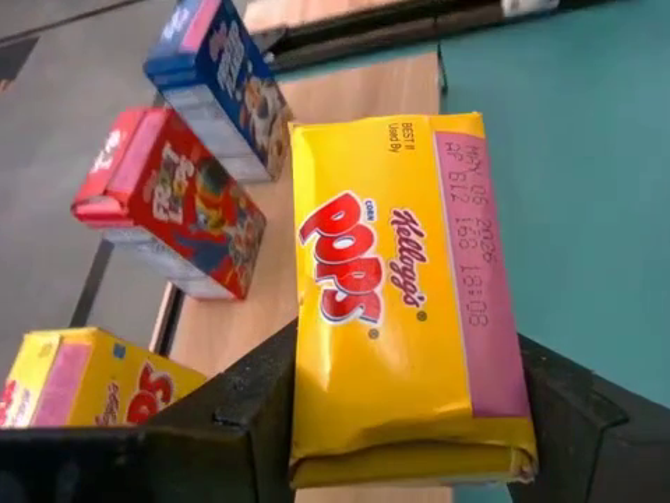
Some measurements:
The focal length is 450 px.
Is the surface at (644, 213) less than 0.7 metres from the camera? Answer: yes
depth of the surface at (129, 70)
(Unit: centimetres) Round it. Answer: 234 centimetres
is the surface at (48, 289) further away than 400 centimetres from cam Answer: no
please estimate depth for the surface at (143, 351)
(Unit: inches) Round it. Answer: 9 inches
